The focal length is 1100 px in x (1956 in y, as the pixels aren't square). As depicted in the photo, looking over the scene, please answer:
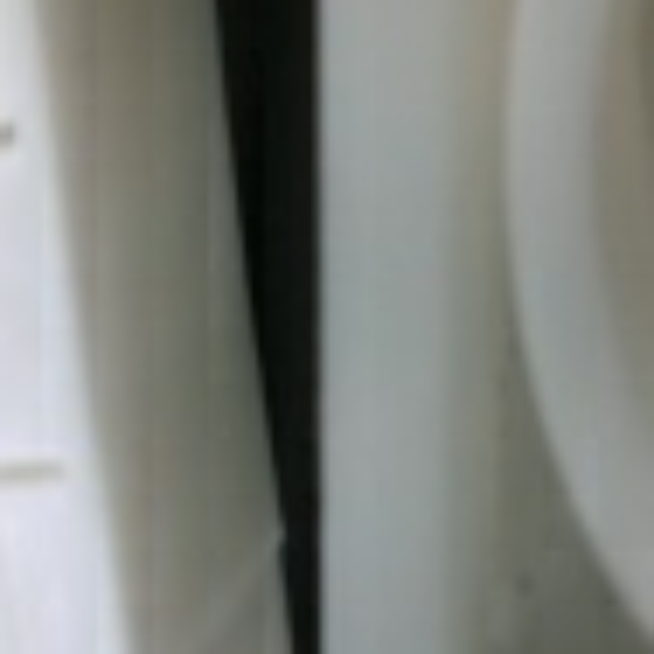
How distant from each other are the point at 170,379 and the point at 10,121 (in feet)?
0.076

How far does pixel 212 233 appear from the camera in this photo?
0.128m

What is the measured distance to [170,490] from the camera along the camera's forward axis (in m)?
0.118

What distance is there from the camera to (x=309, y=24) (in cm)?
12.4

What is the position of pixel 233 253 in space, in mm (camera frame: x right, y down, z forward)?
(-11, -5, 131)

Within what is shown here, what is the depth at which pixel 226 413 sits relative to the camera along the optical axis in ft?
0.419

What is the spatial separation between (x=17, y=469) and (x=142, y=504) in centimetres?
1.3

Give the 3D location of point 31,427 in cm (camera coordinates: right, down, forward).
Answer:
(-3.1, 0.6, 11.3)

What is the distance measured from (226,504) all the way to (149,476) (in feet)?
0.042

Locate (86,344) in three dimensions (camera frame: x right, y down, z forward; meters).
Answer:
(-0.024, 0.001, 0.110)

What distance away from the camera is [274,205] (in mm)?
130

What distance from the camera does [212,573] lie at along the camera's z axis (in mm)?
123

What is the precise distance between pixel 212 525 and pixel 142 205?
0.072 ft

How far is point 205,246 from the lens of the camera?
0.414ft

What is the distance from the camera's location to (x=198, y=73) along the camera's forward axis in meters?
0.127

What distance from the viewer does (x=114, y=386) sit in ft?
0.368
